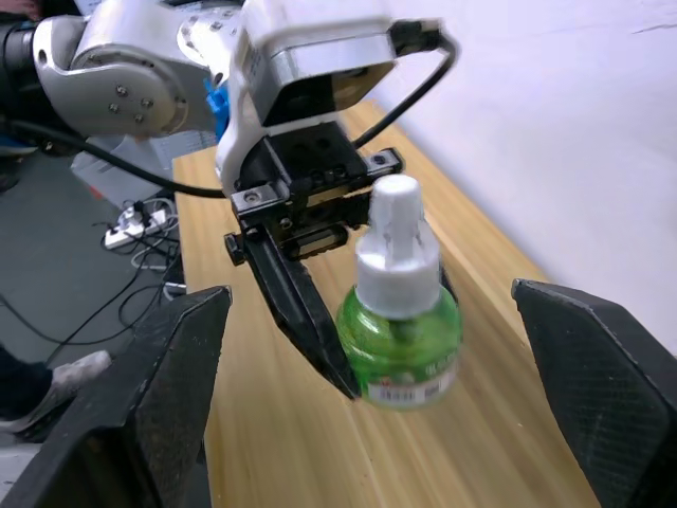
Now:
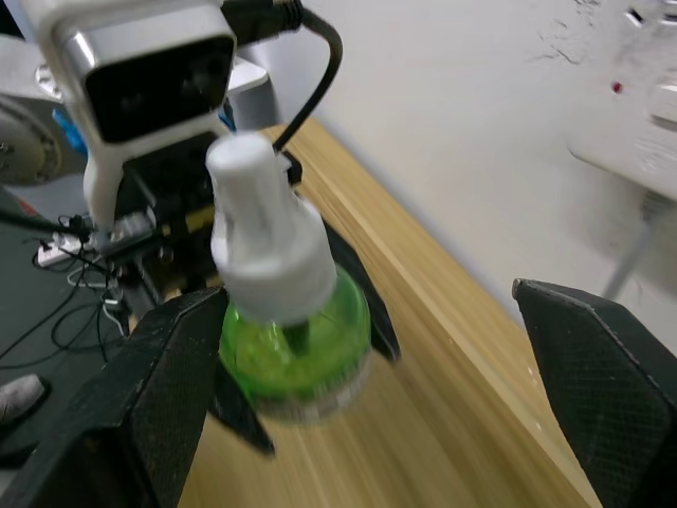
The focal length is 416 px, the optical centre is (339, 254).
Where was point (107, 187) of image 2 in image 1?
moved
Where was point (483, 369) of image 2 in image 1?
hidden
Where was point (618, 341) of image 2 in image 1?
on the gripper
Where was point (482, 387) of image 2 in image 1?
hidden
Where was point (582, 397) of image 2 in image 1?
on the gripper
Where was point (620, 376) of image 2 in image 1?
on the gripper
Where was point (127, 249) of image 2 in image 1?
moved
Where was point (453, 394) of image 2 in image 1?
[528, 409]
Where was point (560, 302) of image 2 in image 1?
on the gripper
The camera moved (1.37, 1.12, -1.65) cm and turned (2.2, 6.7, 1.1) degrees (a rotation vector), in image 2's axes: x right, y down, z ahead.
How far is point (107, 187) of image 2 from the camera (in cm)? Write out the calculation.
In image 1: it moved, so can't triangulate
Depth: about 14.0 cm
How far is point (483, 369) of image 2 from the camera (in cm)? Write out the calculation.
In image 1: hidden, so can't triangulate
Depth: about 32.8 cm
